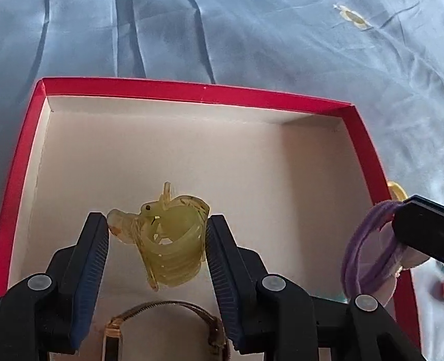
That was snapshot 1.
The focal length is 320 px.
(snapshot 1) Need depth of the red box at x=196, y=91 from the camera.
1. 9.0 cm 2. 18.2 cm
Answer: 2.
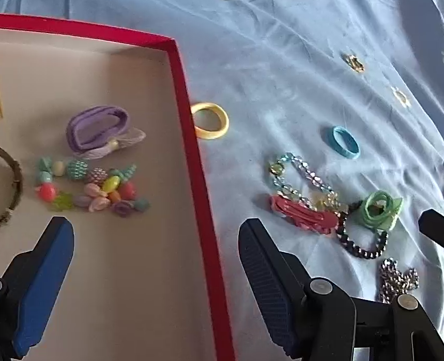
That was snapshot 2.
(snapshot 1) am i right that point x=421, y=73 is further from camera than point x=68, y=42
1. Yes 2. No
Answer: 1.
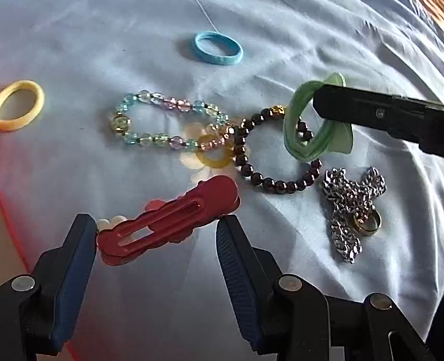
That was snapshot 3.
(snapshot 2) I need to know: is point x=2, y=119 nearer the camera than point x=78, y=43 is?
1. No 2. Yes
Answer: 2.
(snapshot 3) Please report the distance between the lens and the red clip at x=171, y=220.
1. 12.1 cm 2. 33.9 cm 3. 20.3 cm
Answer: 1.
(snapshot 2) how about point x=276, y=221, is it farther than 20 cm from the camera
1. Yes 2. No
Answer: 1.
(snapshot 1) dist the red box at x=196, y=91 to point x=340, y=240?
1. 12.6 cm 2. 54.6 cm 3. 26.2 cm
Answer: 1.
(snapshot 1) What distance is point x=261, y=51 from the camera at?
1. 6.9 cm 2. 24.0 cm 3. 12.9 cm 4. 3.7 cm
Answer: 2.
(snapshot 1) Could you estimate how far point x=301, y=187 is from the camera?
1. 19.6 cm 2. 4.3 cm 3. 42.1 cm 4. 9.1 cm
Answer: 1.
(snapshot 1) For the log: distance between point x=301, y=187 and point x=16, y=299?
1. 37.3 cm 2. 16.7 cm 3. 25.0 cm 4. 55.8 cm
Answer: 2.
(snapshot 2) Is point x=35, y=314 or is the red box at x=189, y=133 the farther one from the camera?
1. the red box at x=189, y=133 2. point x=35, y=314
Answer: 1.
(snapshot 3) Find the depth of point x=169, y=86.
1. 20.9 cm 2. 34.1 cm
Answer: 1.
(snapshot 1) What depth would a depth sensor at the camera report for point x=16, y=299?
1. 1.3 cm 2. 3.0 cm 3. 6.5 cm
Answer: 3.
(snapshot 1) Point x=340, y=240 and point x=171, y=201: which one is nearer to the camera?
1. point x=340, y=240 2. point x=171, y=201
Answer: 2.
